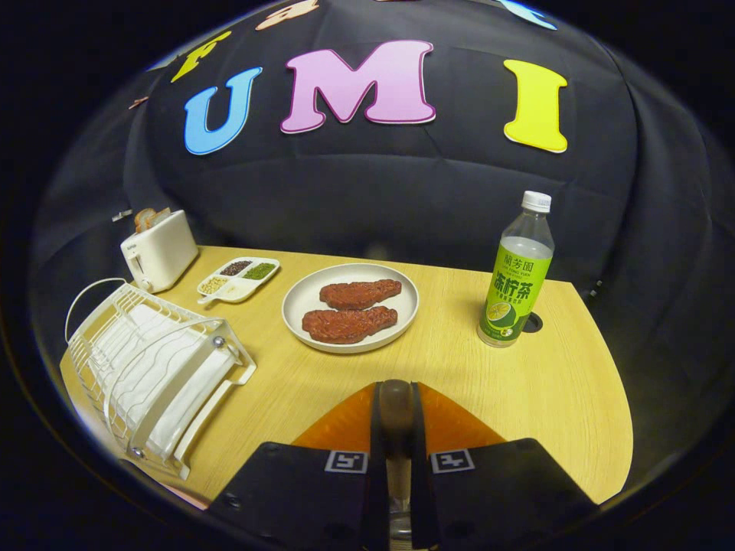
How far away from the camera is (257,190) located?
1.870ft

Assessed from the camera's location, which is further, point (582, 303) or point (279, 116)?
point (279, 116)

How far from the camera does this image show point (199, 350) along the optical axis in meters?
0.196

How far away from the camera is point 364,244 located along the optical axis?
1.929 feet

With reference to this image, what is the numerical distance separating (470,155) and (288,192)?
16.57 inches

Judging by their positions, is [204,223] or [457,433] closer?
[457,433]

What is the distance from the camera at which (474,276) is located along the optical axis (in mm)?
418

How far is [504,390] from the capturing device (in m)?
0.214

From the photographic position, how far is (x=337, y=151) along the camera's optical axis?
0.479 m

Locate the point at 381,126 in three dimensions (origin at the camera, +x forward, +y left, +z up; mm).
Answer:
(430, -17, 353)

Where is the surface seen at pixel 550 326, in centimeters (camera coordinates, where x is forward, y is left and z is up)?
(28.7, -26.3, -8.4)

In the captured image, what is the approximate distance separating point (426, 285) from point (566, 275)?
0.448 m

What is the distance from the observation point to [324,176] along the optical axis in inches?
20.37

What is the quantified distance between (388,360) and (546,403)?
19.5cm

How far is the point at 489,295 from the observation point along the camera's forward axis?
26.4cm

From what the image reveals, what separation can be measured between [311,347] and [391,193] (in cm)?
38.6

